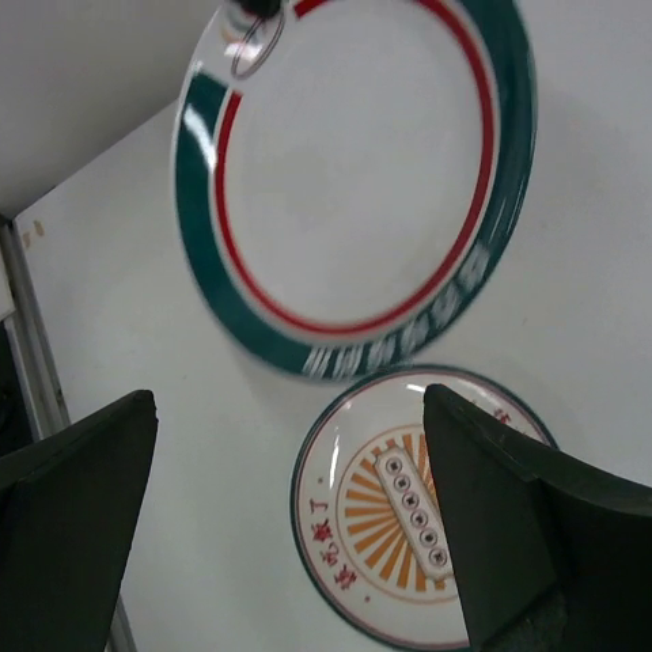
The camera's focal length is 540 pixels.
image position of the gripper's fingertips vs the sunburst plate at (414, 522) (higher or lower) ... Higher.
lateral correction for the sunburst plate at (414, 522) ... Right by 7.4cm.
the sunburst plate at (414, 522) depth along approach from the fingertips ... 4.6cm.
